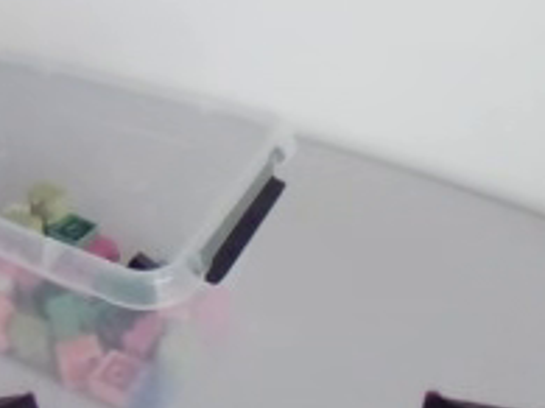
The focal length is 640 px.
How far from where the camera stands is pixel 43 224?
1.700ft

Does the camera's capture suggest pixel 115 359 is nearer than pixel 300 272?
Yes

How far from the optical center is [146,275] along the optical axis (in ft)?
0.980

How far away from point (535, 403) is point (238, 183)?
307 mm

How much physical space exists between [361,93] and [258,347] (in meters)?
0.340

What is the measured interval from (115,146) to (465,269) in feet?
1.132

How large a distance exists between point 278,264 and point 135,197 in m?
0.147

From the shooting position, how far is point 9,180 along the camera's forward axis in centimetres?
54.4

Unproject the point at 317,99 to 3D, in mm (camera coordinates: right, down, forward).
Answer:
(52, -122, 733)

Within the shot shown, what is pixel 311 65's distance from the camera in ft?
2.336

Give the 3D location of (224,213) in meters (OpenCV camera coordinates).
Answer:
(-0.026, 0.005, 0.353)

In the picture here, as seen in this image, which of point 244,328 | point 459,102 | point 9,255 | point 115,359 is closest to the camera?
point 9,255

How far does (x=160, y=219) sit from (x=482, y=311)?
296mm

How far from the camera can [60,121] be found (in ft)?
1.630

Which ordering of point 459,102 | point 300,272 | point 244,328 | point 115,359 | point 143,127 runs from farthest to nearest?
point 459,102 > point 300,272 > point 244,328 > point 143,127 > point 115,359

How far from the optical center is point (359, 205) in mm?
659

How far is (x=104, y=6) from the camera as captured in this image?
76.7cm

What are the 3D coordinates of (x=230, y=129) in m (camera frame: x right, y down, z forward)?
(-0.029, -0.052, 0.446)

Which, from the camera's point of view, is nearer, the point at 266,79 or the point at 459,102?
the point at 459,102

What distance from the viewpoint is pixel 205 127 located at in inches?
17.80

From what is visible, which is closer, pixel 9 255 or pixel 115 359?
pixel 9 255

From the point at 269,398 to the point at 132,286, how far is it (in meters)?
0.203

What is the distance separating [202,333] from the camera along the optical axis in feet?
1.630
